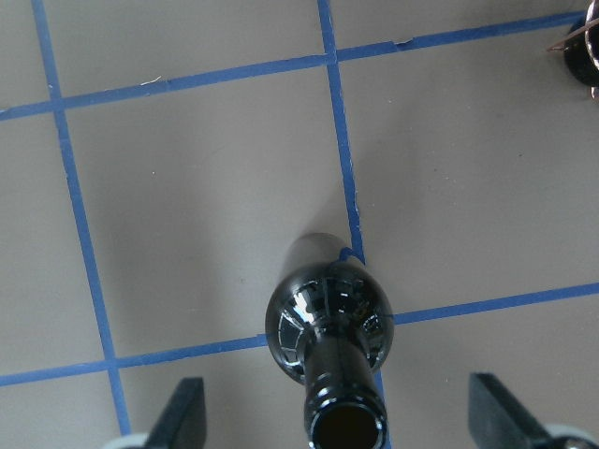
Operator: Are my finger tips less than 30 millimeters off from the bottle @ (329, 323)? (Y/N)
Robot: N.
